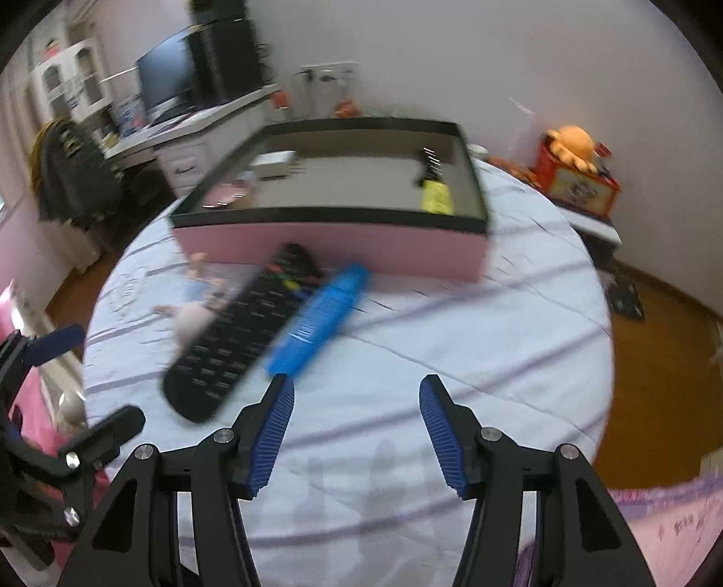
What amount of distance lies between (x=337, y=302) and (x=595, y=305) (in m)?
0.23

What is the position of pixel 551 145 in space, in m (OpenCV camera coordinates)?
(0.703, -0.560, 0.776)

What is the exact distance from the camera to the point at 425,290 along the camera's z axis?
8.38 inches

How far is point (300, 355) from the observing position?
0.575 feet

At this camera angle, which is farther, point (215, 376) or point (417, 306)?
point (417, 306)

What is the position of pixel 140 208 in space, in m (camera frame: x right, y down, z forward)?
(-1.120, -0.455, 1.093)

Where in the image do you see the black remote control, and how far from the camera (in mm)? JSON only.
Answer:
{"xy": [242, 333], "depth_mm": 178}

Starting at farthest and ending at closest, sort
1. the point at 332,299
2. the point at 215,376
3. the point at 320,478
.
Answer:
the point at 332,299
the point at 215,376
the point at 320,478

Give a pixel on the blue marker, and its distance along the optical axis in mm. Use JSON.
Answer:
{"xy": [321, 319], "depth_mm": 187}

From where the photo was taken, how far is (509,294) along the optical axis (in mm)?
204

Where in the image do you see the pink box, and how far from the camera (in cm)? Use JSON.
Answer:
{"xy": [333, 245], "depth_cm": 21.6}

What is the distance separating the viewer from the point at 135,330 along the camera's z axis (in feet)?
0.67

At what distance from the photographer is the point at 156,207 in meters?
1.18

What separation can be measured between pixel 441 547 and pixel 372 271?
200 millimetres

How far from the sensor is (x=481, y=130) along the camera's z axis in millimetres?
941

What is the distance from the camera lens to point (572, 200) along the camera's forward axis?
811mm

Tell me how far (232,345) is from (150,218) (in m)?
1.51

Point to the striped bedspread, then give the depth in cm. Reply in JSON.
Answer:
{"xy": [453, 344], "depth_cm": 18.1}

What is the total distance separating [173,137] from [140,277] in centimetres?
85.1

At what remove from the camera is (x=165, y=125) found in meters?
0.87

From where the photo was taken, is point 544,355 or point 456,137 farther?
point 456,137
